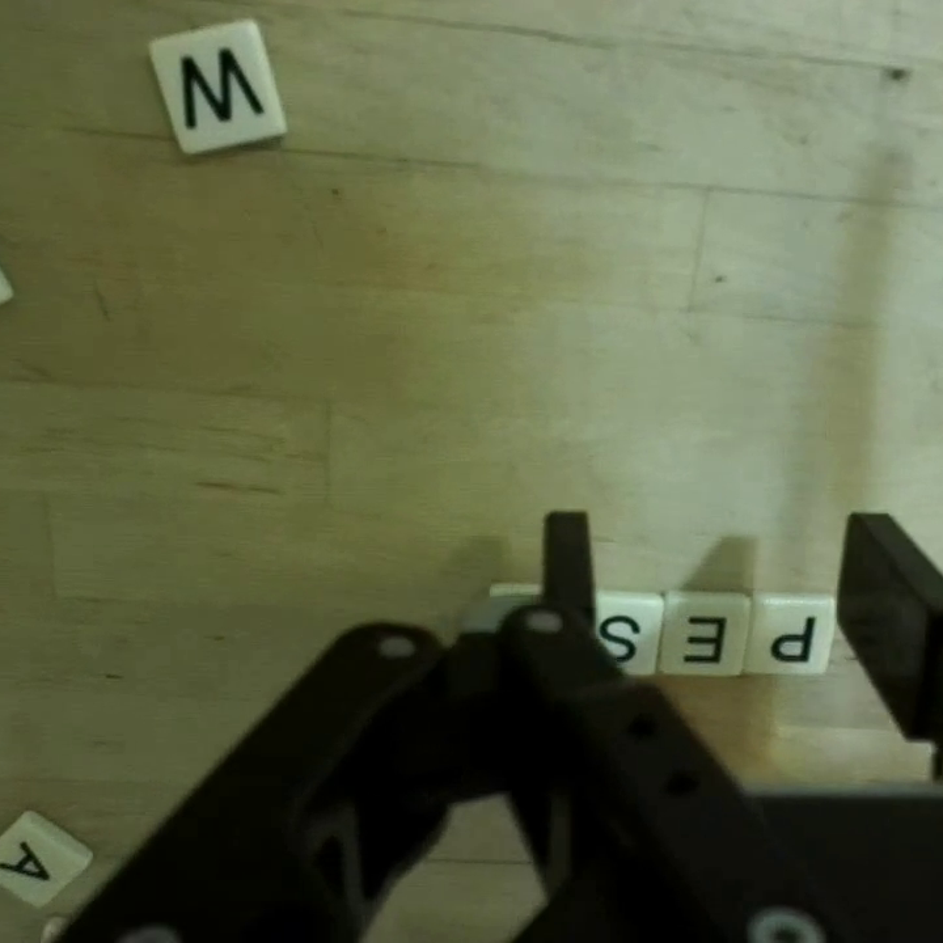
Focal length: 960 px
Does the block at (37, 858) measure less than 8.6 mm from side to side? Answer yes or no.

no

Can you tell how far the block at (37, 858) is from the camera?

220 mm

